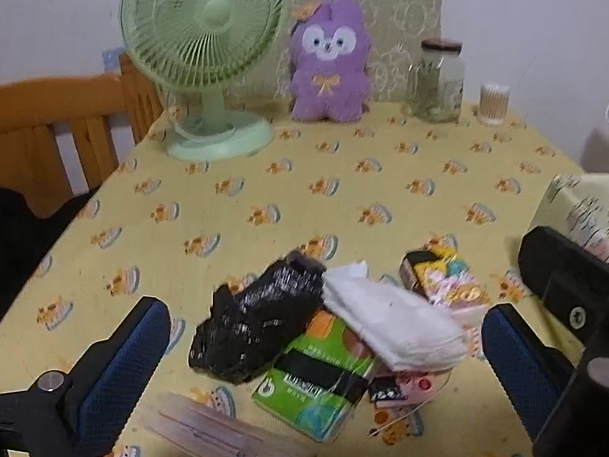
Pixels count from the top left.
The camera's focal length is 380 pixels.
Q1. In a depth map where nearer surfaces are rendered brighter, which of the purple plush rabbit or the green desk fan would appear brighter?
[A] the purple plush rabbit
[B] the green desk fan
A1. [B] the green desk fan

Q2. Should someone behind the camera, looking the same way, grab the wooden headboard located at (2,134) with their right or left hand if they want to reach across their body?
[A] left
[B] right
A2. [B] right

Q3. From the viewpoint of someone looking out from the camera, is the green desk fan on their left or right?
[A] right
[B] left
A3. [B] left

Q4. If this image were projected onto a thin screen and watched from in front of the screen, would the purple plush rabbit appear to the right or left of the green desk fan?
[A] right
[B] left
A4. [A] right

